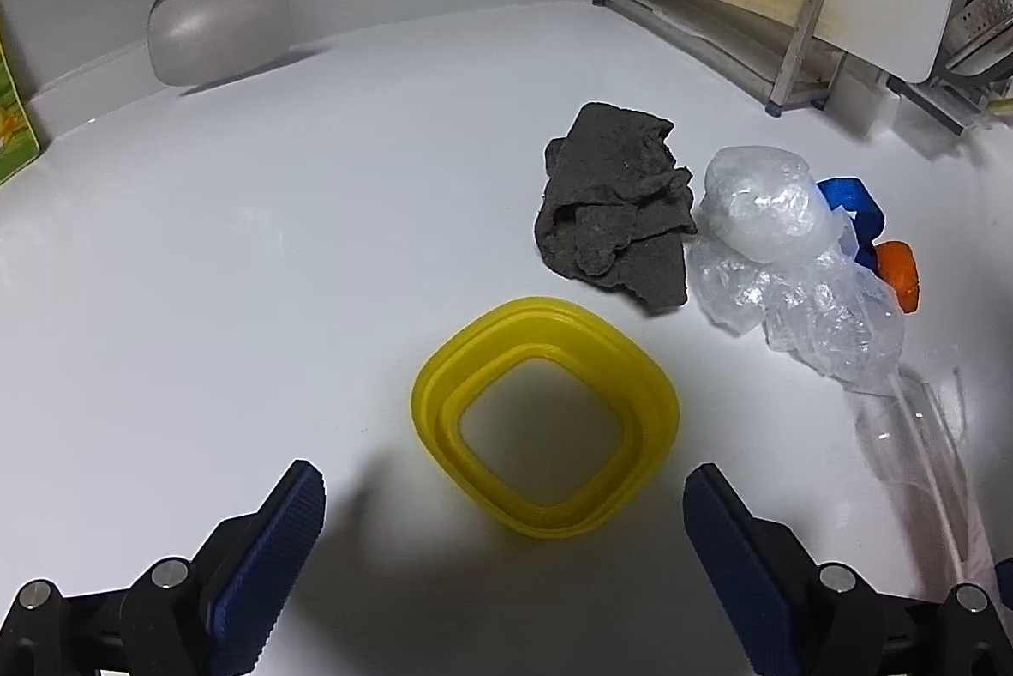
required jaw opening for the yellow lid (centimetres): 7.4
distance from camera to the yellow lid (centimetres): 17.8
